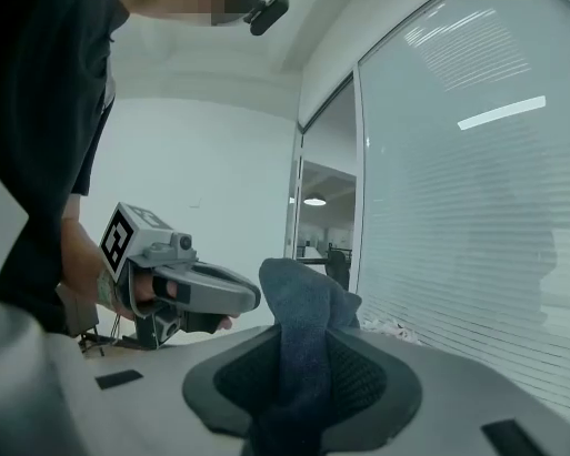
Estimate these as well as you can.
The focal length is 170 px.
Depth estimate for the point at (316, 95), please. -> From where the picture was taken, the point at (316, 95) is about 1.28 m away.
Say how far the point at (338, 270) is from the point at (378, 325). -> The segment joining the point at (338, 270) and the point at (378, 325) has a length of 1.37 m.
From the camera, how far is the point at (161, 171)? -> The depth of the point at (161, 171) is 1.34 m.
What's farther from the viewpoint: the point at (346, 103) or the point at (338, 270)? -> Between the point at (338, 270) and the point at (346, 103), the one that lies farther from the camera is the point at (338, 270).
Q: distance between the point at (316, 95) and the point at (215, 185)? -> The vector from the point at (316, 95) to the point at (215, 185) has a length of 1.20 m.
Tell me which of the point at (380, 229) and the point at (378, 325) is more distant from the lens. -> When the point at (380, 229) and the point at (378, 325) are compared by camera distance, the farther is the point at (380, 229).
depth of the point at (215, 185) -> From where the picture was taken, the point at (215, 185) is about 1.45 m away.
